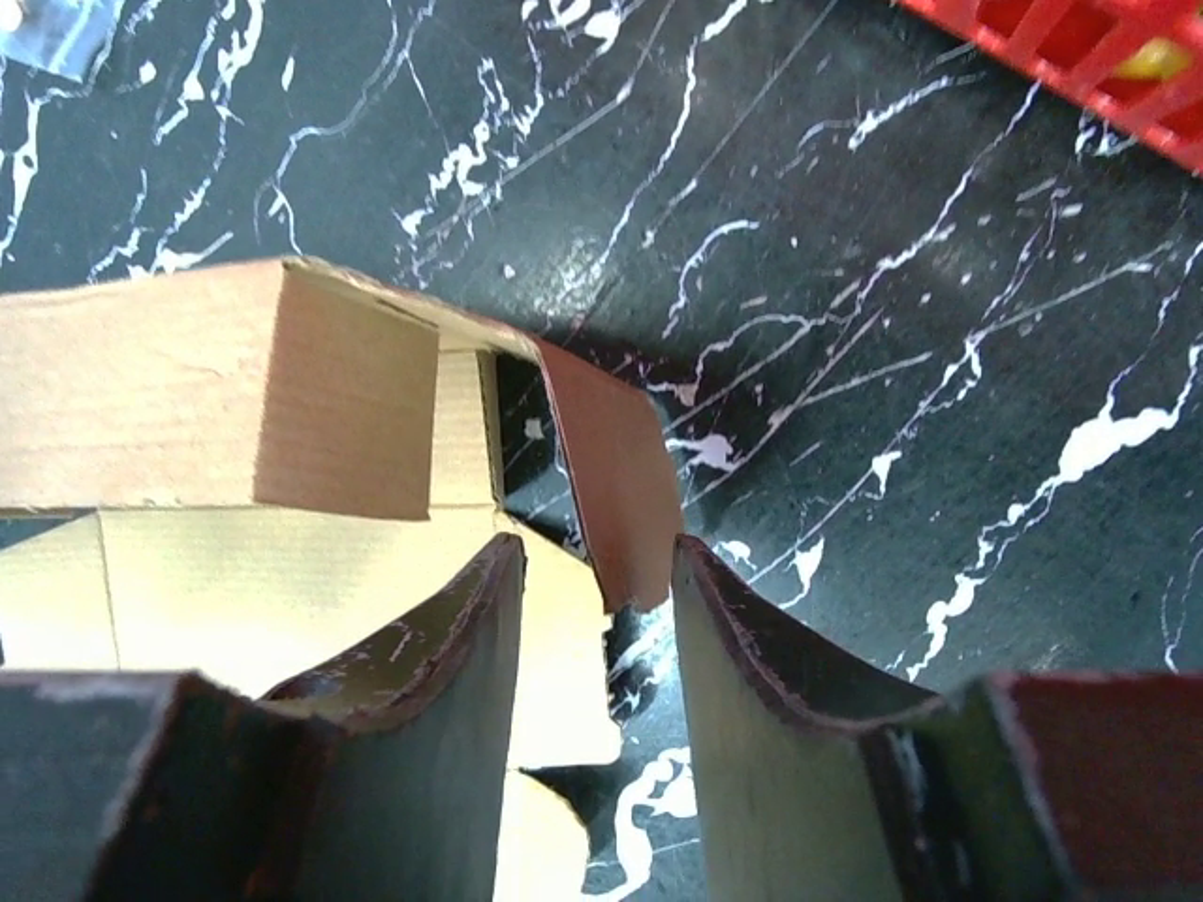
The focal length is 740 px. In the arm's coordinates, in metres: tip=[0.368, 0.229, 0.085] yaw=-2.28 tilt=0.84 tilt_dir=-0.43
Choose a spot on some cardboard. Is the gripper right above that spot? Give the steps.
Cardboard: pixel (273, 427)
Going straight down, the gripper lands at: (660, 515)
Gap right in the image ≈ -0.056 m
Gap up in the image ≈ 0.026 m
Image right, in the arm's axes = (cos(yaw), sin(yaw)) = (cos(-2.28), sin(-2.28)) = (-0.651, -0.759)
Image up, in the arm's axes = (-sin(yaw), cos(yaw)) = (0.759, -0.651)
Move = gap right × image right + gap up × image up = -0.056 × (-0.651, -0.759) + 0.026 × (0.759, -0.651) = (0.056, 0.026) m
New position = tip + move = (0.368, 0.229) + (0.056, 0.026) = (0.424, 0.255) m
Length of the move = √(0.056² + 0.026²) = 0.062 m
Lined up (within 0.02 m)? 0.062 ≥ 0.02, so no
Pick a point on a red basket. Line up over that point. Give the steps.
Red basket: pixel (1072, 46)
Going straight down, the gripper lands at: (660, 515)
Gap right in the image ≈ 0.094 m
Gap up in the image ≈ 0.107 m
Image right, in the arm's axes = (cos(yaw), sin(yaw)) = (cos(-2.28), sin(-2.28)) = (-0.651, -0.759)
Image up, in the arm's axes = (-sin(yaw), cos(yaw)) = (0.759, -0.651)
Move = gap right × image right + gap up × image up = 0.094 × (-0.651, -0.759) + 0.107 × (0.759, -0.651) = (0.020, -0.141) m
New position = tip + move = (0.368, 0.229) + (0.020, -0.141) = (0.388, 0.088) m
Length of the move = √(0.020² + (-0.141)²) = 0.142 m
Lined up before the move (within 0.02 m)? 0.142 ≥ 0.02, so no
